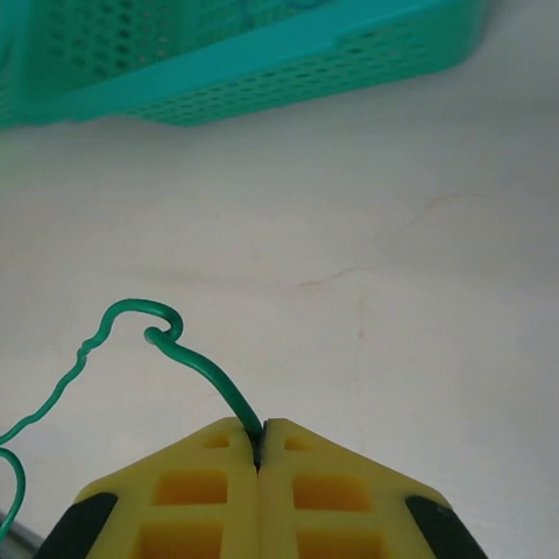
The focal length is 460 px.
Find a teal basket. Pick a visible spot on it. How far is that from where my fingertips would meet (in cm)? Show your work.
Where the fingertips would meet: at (260, 443), depth ≈ 9.4 cm
Teal basket: at (184, 63), depth ≈ 18.2 cm
Ahead = object depth - fingertip depth = 18.2 - 9.4 = 8.8 cm
Right of the fingertips ≈ -2.9 cm
Down from the fingertips ≈ -12.0 cm
Straight-line distance = sqrt(ahead^2 + right^2 + down^2) = sqrt(8.8^2 + (-2.9)^2 + (-12.0)^2) = 15.2 cm
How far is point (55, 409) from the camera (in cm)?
36.6
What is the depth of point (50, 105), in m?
0.231
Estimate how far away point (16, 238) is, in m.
0.424
